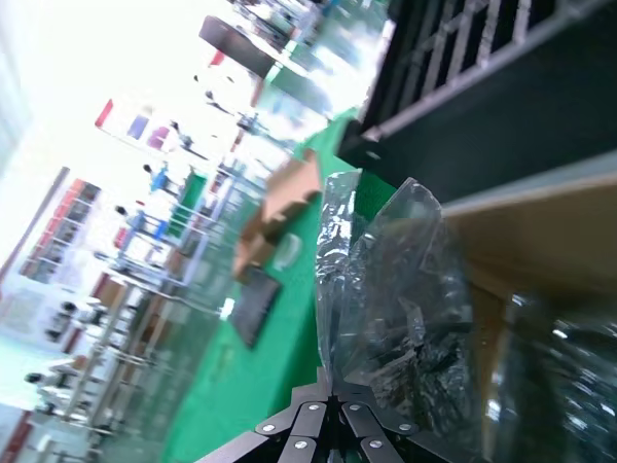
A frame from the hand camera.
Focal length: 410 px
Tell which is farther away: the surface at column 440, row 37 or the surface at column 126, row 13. surface at column 126, row 13
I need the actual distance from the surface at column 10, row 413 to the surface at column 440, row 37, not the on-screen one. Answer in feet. 26.2
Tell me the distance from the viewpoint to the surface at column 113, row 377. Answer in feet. 20.1
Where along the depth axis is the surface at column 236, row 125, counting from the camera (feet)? 24.9
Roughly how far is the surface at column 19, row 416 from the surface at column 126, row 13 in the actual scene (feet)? 22.1
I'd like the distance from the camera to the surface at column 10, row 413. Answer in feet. 20.2
